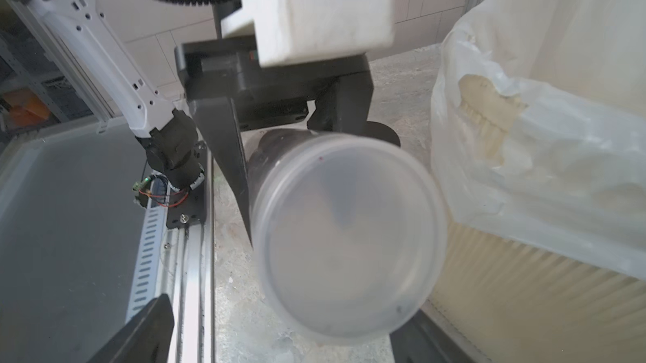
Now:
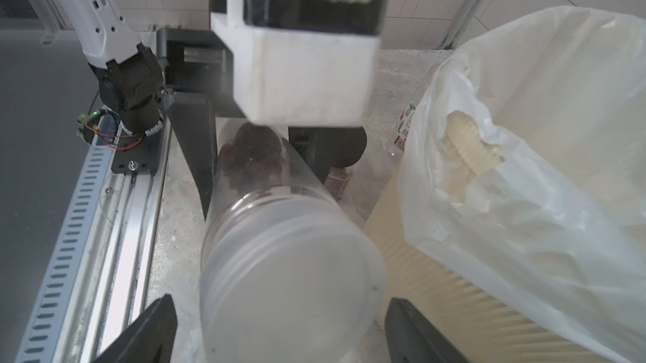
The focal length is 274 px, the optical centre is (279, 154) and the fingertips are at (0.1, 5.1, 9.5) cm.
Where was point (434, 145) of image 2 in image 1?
[458, 117]
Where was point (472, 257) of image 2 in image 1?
[535, 221]
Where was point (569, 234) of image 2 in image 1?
[624, 160]
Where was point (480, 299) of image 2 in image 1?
[564, 270]
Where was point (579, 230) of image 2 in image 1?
[633, 152]
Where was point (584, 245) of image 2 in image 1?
[645, 167]
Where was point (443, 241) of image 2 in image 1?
[497, 213]
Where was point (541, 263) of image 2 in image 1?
[610, 205]
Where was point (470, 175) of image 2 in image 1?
[502, 135]
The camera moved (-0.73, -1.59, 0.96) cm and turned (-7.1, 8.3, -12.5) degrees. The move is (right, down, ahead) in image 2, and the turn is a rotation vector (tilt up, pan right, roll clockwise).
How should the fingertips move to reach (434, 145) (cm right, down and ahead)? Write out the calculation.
Same point in image 1: (458, 117)
Lens distortion: small
With the camera's turn undone = (458, 117) rotated by (7.1, -8.3, 12.5) degrees = (415, 120)
Disparity in y = 120 - 145 = -25 px
Pixels from centre = 120 - 154 = -34 px
Depth = (focal length * move down - pixels from centre * move ahead) / disparity = (274 * (-1.59) - (-34) * 0.96) / (-25) = (-435.66 - (-32.64)) / (-25) = -403.02 / (-25) = 16.1 cm
Right of the camera = (x - centre x) * depth / focal length = (434 - 279) * 16.1 / 274 = 9.1 cm
Down from the camera = (y - centre y) * depth / focal length = (145 - 154) * 16.1 / 274 = -0.5 cm
From the fingertips = (right, down, depth) - fingertips = (9.1, -0.5, 16.1) - (0.1, 5.1, 9.5) = (9.0, -5.6, 6.6) cm
Is that point where the fingertips would close? no
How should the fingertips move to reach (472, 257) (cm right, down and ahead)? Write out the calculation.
Same point in image 1: (535, 221)
Lens distortion: small, but non-square pixels can throw off triangulation
Depth by eye ~ 15.8 cm
Right of the camera ~ 11.2 cm
Down from the camera ~ 5.5 cm
From the fingertips = (right, down, depth) - fingertips = (11.2, 5.5, 15.8) - (0.1, 5.1, 9.5) = (11.1, 0.4, 6.3) cm
Is that point where the fingertips would close? no
